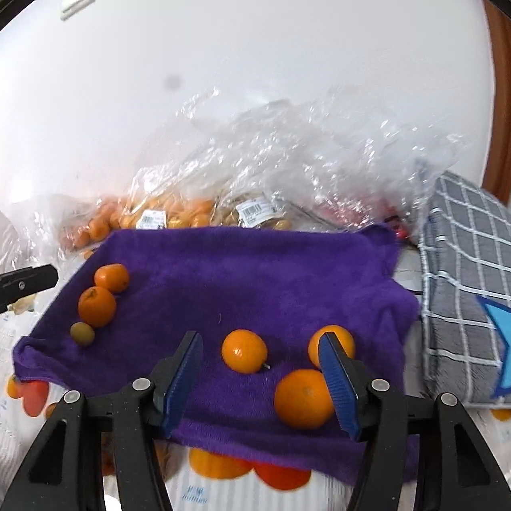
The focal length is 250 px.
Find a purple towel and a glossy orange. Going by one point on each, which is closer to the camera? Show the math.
Purple towel: pixel (276, 285), depth: about 24.7 cm
Glossy orange: pixel (243, 350), depth: about 16.6 cm
Compare the depths: 16.6 < 24.7
Answer: glossy orange
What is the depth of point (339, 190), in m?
0.285
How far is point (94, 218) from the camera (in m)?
0.350
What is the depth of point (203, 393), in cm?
16.6
